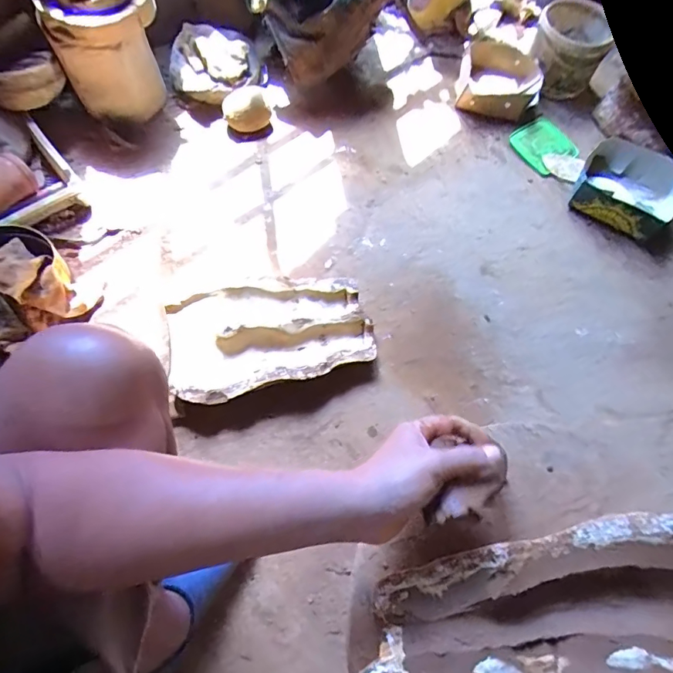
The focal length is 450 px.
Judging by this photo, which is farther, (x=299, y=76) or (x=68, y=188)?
(x=299, y=76)

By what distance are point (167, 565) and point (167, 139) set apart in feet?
3.085

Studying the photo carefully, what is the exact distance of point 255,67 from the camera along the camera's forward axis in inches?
40.41

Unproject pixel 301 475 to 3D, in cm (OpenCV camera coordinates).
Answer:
(-2.7, 10.8, 35.2)

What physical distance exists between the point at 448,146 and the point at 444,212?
7.55 inches

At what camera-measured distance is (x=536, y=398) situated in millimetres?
819

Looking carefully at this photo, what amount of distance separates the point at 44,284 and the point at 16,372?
1.578ft

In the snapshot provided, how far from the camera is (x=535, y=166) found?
40.50 inches

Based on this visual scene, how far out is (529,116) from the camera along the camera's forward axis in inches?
41.42

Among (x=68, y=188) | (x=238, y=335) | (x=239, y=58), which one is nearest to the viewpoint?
(x=238, y=335)

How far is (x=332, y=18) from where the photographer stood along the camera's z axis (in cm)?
94.3

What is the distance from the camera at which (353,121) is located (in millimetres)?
1128

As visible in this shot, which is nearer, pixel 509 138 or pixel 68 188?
pixel 68 188

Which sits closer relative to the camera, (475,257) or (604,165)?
(475,257)

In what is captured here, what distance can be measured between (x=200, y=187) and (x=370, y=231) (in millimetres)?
376

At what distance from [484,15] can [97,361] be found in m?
1.236

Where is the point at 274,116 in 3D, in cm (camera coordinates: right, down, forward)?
(-13.6, -48.1, 99.0)

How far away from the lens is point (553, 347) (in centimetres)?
85.9

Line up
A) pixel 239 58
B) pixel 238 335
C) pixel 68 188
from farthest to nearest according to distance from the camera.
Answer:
pixel 239 58 > pixel 68 188 > pixel 238 335

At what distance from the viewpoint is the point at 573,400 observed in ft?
2.712

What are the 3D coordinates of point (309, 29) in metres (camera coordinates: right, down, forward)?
(-0.056, -0.649, 0.956)

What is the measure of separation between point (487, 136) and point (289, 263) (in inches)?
22.69

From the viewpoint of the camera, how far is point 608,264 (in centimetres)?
94.3
